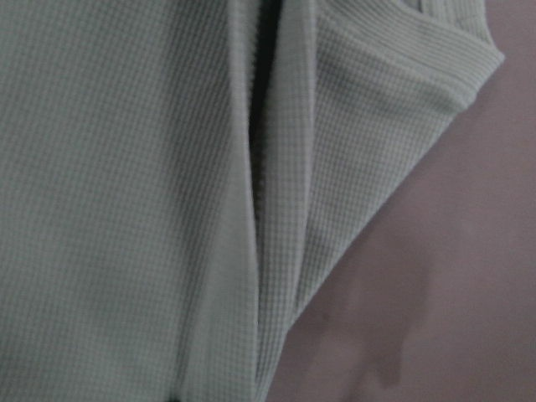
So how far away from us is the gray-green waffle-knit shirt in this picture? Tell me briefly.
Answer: It's 13 cm away.
